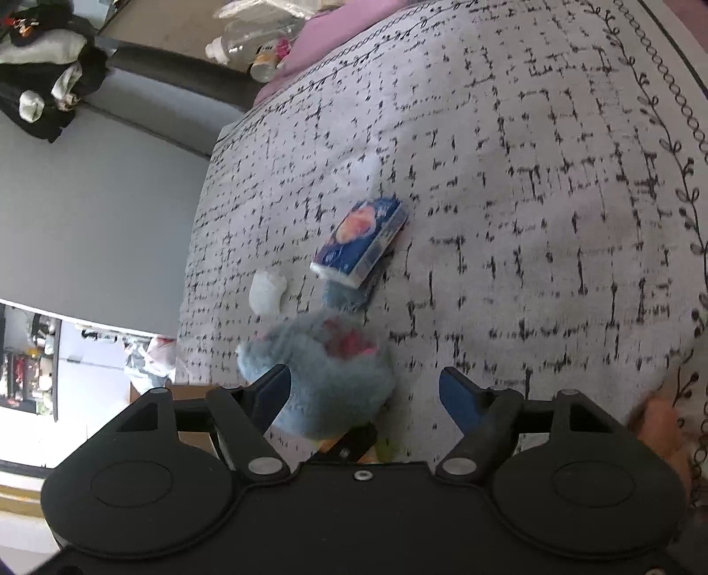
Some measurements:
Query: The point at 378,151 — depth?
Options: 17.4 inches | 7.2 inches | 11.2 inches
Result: 11.2 inches
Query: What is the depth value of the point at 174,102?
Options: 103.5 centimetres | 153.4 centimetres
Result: 103.5 centimetres
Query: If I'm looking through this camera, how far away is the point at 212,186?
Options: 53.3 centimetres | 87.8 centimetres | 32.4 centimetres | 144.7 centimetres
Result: 53.3 centimetres
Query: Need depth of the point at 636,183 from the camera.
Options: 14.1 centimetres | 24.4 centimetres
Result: 14.1 centimetres
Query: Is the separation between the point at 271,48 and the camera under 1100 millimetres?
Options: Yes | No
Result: Yes
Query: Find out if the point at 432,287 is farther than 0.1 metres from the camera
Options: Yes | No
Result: Yes
